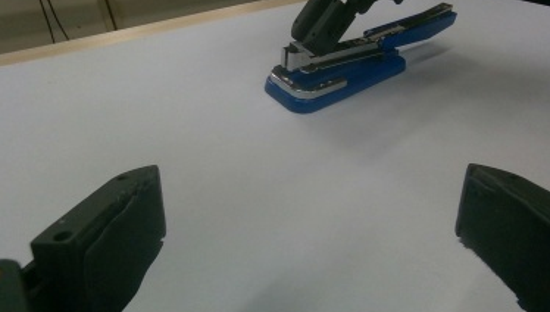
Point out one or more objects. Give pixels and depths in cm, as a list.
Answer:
- stapler (340,75): 26.5 cm

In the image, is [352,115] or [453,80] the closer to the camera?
[352,115]

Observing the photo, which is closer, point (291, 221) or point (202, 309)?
point (202, 309)

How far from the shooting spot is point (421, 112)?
0.251 meters

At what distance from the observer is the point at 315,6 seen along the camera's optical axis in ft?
0.786

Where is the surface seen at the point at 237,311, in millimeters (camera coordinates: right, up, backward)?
(-16, -67, -137)

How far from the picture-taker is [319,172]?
0.656 ft

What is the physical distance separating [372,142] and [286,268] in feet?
0.378

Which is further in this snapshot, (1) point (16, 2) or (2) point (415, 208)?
(1) point (16, 2)

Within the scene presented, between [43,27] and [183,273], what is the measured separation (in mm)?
1365

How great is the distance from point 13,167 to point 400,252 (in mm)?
237

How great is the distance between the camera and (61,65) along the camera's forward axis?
307 millimetres

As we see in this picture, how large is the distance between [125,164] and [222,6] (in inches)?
61.45

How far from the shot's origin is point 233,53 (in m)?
0.328

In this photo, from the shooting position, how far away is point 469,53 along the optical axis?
334 millimetres

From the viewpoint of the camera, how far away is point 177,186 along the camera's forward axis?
0.191 metres

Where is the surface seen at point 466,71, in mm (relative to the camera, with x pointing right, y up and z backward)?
(185, 82, -304)

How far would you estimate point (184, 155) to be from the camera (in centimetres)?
21.1
